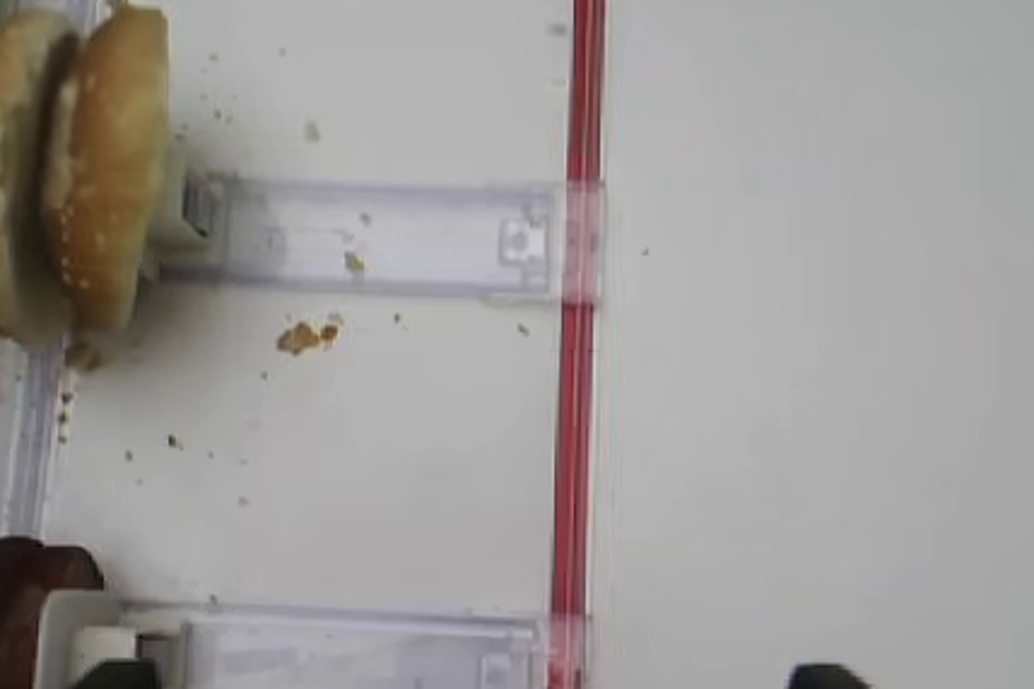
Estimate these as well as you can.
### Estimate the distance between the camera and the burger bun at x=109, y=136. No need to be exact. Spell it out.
eleven inches

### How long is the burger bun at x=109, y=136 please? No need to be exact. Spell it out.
three inches

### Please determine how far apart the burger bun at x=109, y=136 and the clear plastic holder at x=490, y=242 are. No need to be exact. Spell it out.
five inches

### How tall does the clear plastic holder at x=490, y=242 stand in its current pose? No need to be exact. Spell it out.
one inch

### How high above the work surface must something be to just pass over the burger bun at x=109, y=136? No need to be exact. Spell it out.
three inches

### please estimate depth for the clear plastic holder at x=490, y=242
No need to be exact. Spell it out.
fourteen inches

